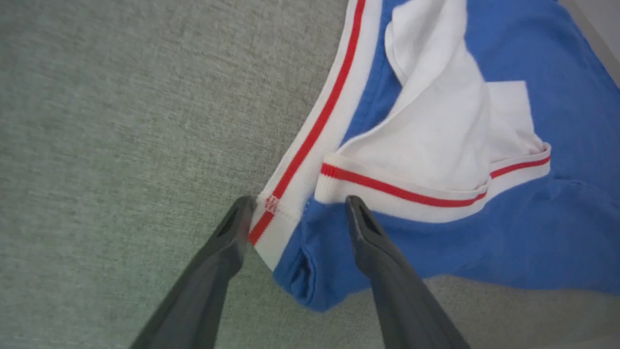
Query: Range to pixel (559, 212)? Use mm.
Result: ~173 mm.
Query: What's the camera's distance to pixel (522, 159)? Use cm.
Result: ~13.5 cm.
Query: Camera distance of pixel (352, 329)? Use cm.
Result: ~13.0 cm.
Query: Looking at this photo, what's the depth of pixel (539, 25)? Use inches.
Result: ~6.2 in.
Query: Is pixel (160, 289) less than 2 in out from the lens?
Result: No.
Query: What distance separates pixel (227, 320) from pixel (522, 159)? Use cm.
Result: ~17.9 cm.
